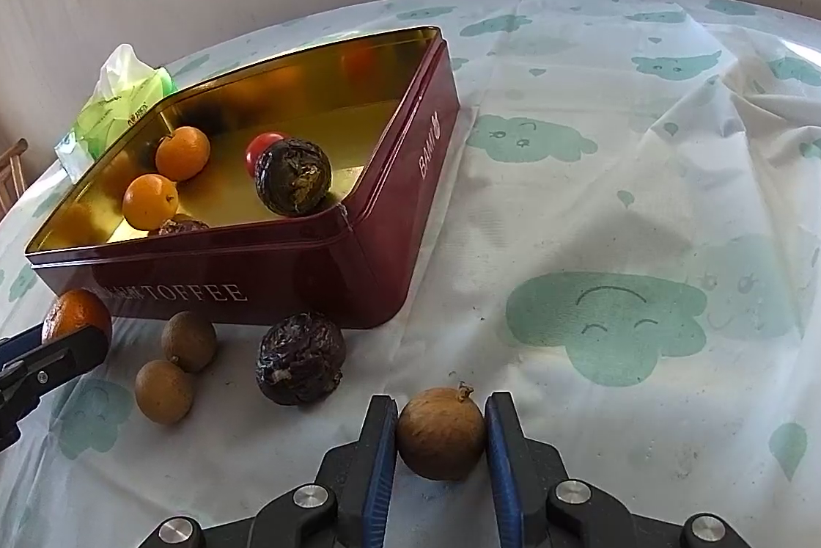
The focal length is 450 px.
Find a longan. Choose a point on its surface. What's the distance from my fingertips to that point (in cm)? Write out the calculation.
Where the fingertips would meet: at (446, 419), depth ≈ 12.9 cm
Longan: at (440, 436), depth ≈ 10.7 cm
Ahead = object depth − fingertip depth = 10.7 − 12.9 = -2.2 cm
Right of the fingertips ≈ -0.2 cm
Down from the fingertips ≈ -0.2 cm
Distance = √(ahead² + right² + down²) = √((-2.2)² + (-0.2)² + (-0.2)²) = 2.2 cm
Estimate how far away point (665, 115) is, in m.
0.20
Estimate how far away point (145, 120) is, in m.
0.27
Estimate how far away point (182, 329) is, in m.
0.15
